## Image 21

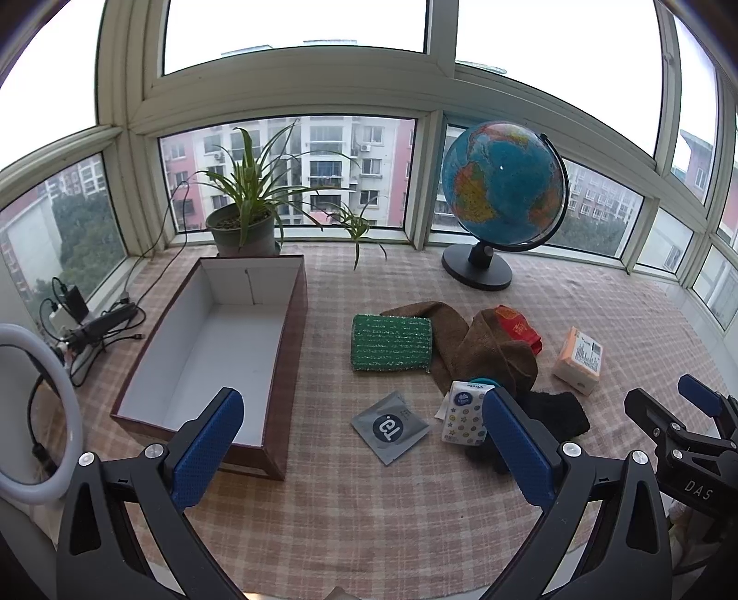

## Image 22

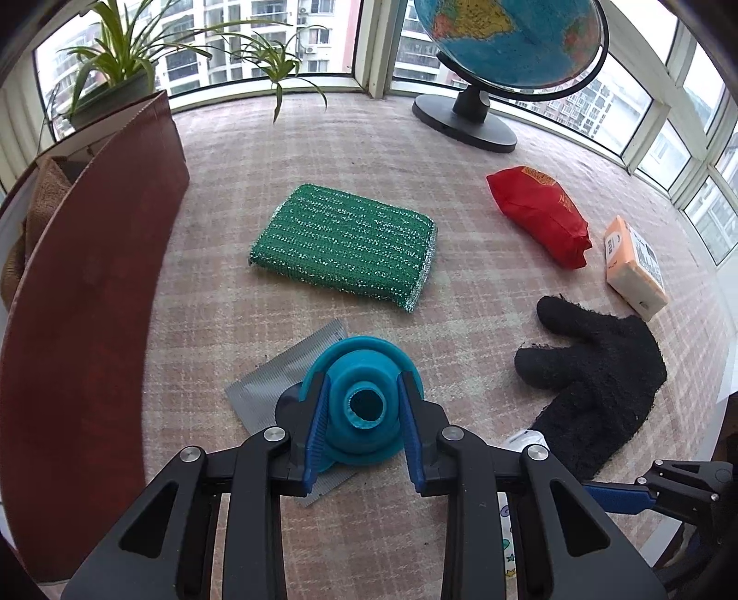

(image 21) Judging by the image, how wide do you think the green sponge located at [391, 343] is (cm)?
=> 8.1 centimeters
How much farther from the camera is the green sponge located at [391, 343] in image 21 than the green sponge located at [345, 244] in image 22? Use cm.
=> 22.0 centimeters
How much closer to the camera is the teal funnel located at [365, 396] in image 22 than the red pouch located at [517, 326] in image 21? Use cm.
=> 29.6 centimeters
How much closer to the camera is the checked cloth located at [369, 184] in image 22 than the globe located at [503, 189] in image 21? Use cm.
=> 14.7 centimeters
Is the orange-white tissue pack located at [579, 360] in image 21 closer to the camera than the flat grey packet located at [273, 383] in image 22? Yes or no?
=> No
